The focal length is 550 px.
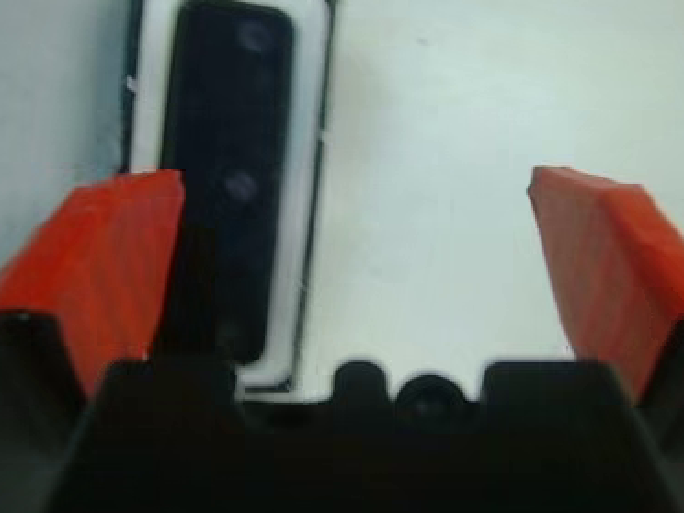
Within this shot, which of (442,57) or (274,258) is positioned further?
(442,57)

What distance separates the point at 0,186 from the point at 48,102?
2.5 centimetres

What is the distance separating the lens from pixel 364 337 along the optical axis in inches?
6.81

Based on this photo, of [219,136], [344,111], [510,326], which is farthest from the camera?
[510,326]

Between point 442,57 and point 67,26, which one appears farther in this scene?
point 442,57

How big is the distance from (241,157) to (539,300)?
0.371 ft

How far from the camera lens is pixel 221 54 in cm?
13.2

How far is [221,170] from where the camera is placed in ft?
0.45

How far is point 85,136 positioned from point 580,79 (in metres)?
0.15

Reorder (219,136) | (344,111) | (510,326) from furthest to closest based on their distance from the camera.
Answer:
1. (510,326)
2. (344,111)
3. (219,136)

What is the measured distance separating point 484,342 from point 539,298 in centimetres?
2.5

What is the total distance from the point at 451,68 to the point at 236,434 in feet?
0.47

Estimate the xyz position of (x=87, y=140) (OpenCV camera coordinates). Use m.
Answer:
(-0.068, -0.031, 0.146)

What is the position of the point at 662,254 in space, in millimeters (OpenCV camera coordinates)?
(49, 0, 82)

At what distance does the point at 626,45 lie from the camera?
0.18 m

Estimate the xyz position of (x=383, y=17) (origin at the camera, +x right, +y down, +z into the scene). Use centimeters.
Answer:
(1.2, -7.2, 16.2)

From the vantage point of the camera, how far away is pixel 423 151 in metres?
0.17

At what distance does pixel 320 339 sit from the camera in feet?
0.56

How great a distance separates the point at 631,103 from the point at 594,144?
0.02 m

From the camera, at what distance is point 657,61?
0.614 ft

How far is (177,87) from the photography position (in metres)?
0.13

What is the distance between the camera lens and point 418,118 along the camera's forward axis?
16.8 centimetres
